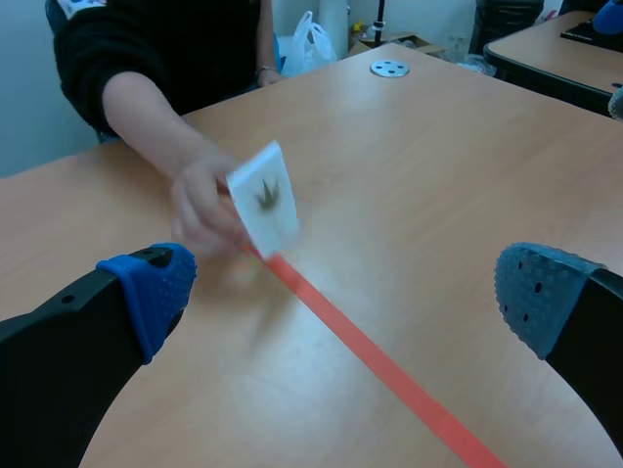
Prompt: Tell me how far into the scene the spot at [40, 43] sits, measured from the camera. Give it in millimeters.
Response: 849 mm

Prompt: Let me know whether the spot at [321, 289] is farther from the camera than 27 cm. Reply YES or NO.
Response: YES

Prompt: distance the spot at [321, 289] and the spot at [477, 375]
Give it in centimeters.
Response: 15.7 cm

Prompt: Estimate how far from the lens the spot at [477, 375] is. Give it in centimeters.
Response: 31.2 cm

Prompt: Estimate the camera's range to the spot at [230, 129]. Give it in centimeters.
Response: 60.0 cm

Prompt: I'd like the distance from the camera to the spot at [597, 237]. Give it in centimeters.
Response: 42.4 cm

